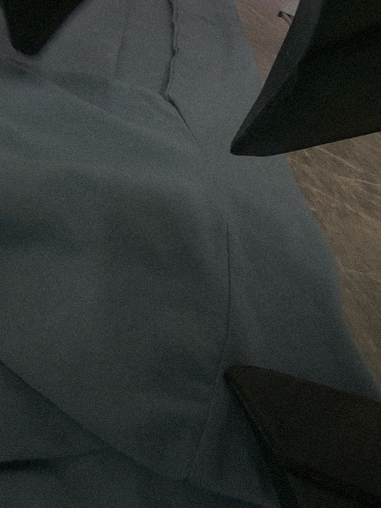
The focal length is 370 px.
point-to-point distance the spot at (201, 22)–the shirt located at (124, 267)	407 mm
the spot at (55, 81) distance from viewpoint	236 mm
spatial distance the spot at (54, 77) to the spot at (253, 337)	207 mm
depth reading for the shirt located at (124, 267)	164 mm
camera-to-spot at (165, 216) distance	187 mm
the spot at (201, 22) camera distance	447 mm
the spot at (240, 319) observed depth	171 mm
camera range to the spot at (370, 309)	219 mm
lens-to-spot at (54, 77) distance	240 mm
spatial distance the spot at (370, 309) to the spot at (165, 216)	134 mm
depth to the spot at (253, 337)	168 mm
